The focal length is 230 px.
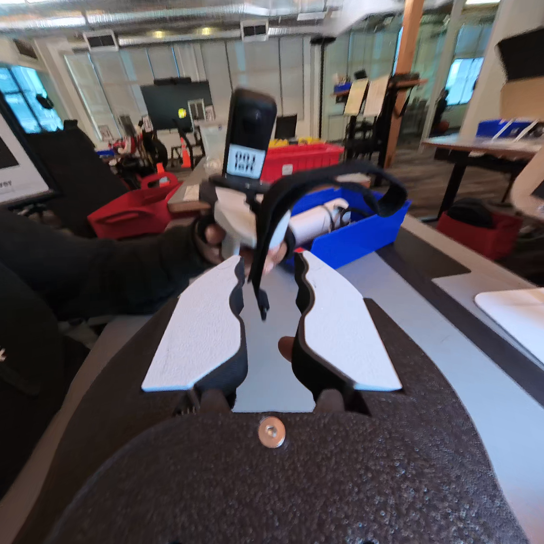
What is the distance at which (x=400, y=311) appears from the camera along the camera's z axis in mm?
375

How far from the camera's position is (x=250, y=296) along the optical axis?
43.8cm

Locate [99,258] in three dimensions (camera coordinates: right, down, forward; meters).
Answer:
(-0.285, -0.023, 0.377)

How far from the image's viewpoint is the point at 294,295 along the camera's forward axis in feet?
1.416

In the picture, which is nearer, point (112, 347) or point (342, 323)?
point (342, 323)

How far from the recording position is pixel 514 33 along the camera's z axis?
3.292 m

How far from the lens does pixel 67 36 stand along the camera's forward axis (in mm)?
4552

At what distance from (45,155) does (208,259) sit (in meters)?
0.997

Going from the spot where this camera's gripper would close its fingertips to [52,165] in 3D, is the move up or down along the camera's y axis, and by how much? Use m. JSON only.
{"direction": "up", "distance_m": 0.384}

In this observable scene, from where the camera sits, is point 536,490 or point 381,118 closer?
point 536,490

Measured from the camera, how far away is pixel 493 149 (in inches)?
54.28

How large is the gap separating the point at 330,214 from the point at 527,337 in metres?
0.400

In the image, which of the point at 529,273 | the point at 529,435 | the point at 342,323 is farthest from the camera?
the point at 529,273

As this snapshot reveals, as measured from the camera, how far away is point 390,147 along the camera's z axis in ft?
13.098

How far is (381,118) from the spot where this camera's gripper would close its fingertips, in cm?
365.8

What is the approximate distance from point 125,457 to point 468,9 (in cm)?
675.7

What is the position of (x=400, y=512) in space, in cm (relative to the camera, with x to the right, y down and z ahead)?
(2.2, 4.1, 3.9)

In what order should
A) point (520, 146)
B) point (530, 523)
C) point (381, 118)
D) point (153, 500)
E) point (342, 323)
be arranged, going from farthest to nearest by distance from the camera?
point (381, 118), point (520, 146), point (530, 523), point (342, 323), point (153, 500)

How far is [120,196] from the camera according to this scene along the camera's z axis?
1.088 meters

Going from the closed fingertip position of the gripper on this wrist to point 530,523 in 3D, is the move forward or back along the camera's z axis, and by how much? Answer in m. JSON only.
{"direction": "forward", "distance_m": 0.037}

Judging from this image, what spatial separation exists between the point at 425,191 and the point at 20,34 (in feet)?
23.113

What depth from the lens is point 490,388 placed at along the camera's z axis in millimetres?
266

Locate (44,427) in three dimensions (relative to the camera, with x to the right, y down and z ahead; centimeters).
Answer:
(-26.6, 18.1, 26.6)

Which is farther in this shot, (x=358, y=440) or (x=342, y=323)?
(x=342, y=323)

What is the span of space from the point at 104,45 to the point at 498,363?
7.538 metres

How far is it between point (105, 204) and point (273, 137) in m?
3.654

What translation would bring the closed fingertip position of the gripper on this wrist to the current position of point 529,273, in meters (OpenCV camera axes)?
(1.698, 0.021, 1.360)
